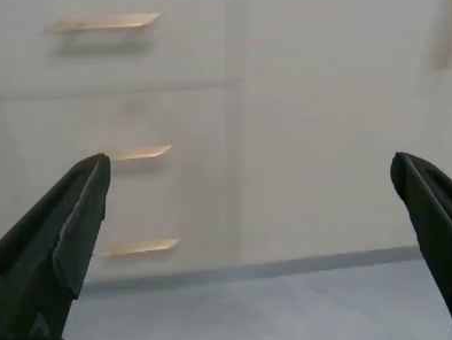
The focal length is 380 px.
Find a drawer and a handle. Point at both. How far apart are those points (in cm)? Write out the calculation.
Drawer: pixel (9, 0), depth ≈ 54.3 cm
Handle: pixel (137, 21), depth ≈ 59.1 cm
Offset in the image plane ≈ 17.5 cm
Depth offset = 59.1 - 54.3 = 4.8 cm
Distance = √(offset in the image plane² + depth offset²) = √(17.5² + 4.8²) = 18.1 cm
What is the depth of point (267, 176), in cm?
82.2
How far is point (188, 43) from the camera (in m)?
0.627
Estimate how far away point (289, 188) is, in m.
0.856
